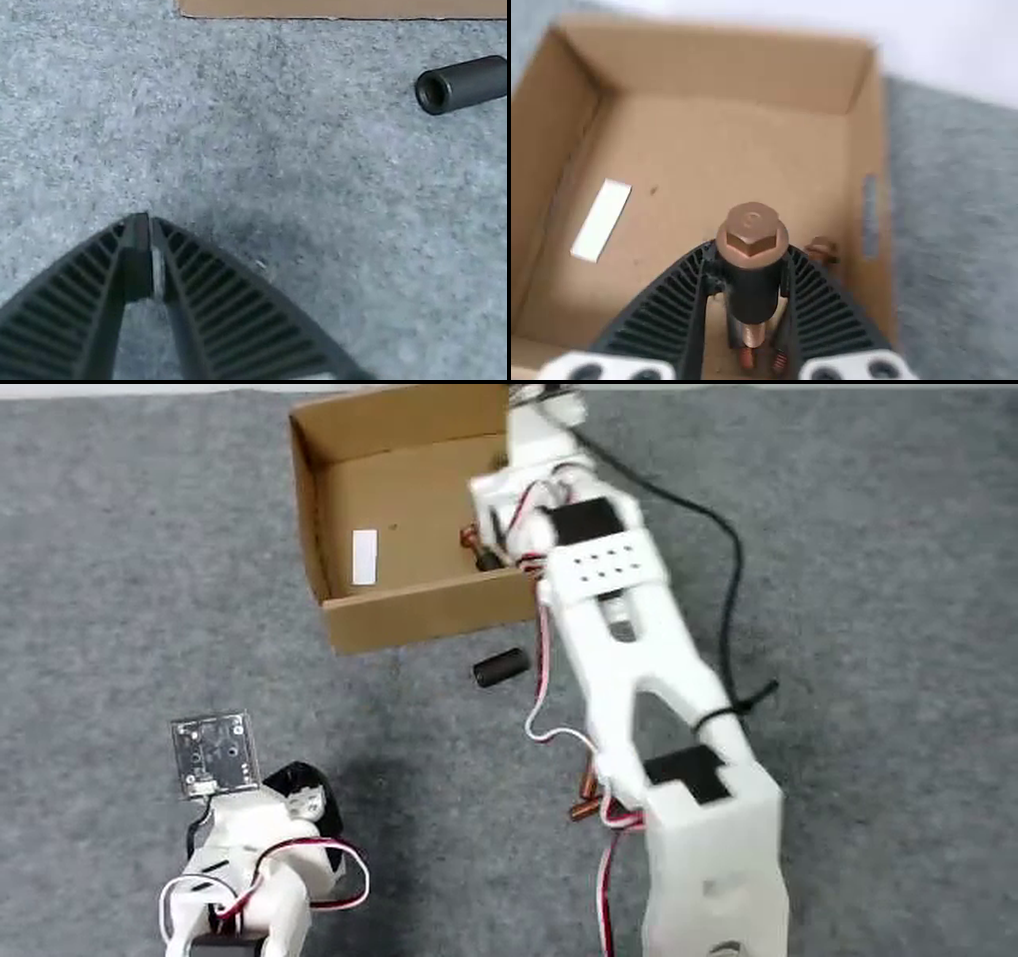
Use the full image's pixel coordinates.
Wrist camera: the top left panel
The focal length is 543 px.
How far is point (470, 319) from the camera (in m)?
0.186
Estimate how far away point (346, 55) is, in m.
0.225
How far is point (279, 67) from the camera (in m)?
0.217
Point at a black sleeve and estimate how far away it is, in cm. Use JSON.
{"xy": [463, 83], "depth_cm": 21.1}
